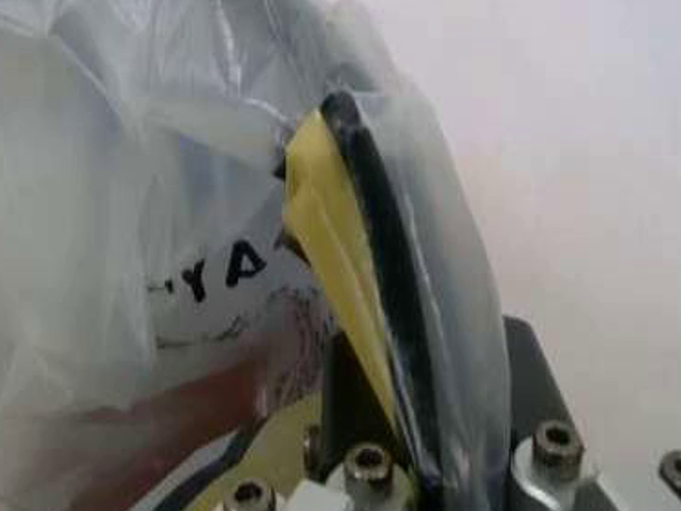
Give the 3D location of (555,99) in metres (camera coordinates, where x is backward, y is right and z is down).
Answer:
(-0.395, 0.143, -0.077)

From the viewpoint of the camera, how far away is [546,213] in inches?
16.30

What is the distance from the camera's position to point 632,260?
0.41 metres

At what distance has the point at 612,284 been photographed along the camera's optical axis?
0.42 meters

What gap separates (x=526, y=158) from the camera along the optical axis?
407mm

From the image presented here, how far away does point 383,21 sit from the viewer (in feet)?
1.32

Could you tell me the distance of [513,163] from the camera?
1.344 ft

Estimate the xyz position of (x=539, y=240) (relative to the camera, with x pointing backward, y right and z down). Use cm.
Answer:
(-41.9, 14.1, -0.8)

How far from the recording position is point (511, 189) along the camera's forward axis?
414 millimetres

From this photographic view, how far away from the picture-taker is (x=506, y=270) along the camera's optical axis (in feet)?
1.41

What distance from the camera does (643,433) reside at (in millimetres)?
440
